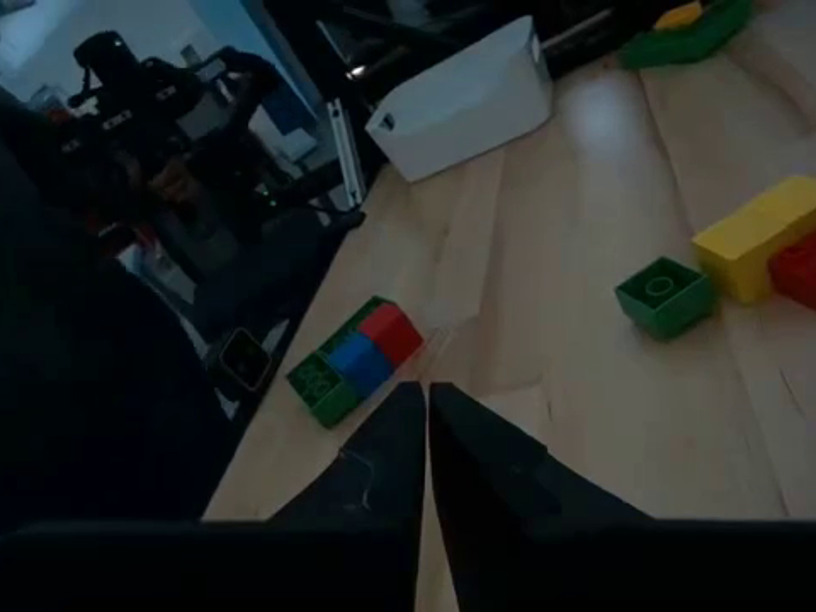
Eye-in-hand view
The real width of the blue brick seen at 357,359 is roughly 3.8 centimetres.
